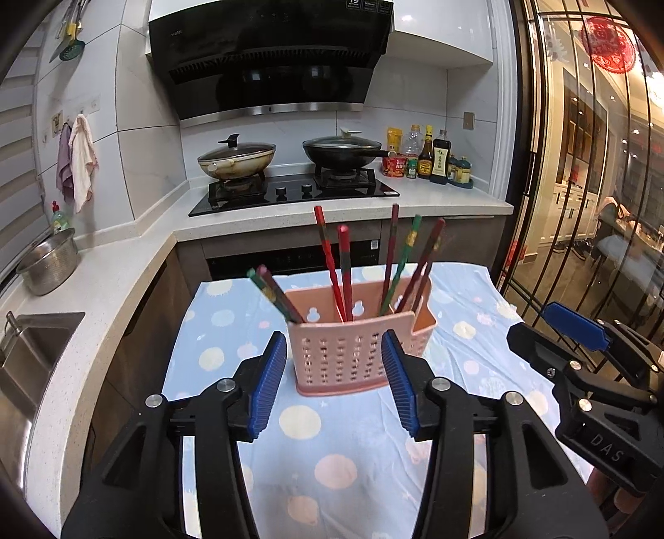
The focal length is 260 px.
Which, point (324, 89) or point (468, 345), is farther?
point (324, 89)

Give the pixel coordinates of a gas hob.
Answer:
(290,190)

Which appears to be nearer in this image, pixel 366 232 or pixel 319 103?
pixel 366 232

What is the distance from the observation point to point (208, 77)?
2.436ft

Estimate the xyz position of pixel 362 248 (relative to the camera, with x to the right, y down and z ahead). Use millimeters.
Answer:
(102, -72, 873)

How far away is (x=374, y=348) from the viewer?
11.12 inches

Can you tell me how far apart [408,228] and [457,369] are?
1.966 ft

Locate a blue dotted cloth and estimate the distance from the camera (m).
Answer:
(332, 456), 0.246 m

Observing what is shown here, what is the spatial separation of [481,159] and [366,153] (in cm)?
65.9

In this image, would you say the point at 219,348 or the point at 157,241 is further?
the point at 157,241

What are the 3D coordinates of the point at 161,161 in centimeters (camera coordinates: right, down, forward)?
(-70.2, -44.1, 80.9)

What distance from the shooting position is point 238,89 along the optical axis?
0.849 meters

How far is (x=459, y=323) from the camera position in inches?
17.16

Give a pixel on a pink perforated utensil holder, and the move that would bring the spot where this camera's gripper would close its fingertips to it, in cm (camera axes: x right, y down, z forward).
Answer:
(344, 353), offset (1.3, 6.0, 14.7)

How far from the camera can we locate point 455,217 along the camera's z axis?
87.2 centimetres

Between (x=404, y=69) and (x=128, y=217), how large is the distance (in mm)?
1432

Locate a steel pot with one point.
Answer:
[52,261]

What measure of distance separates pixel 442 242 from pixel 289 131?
87.1 centimetres

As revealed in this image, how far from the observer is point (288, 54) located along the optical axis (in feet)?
2.323

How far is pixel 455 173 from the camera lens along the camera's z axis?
109.2 cm

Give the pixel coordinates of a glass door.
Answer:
(581, 207)

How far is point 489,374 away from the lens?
0.332 m
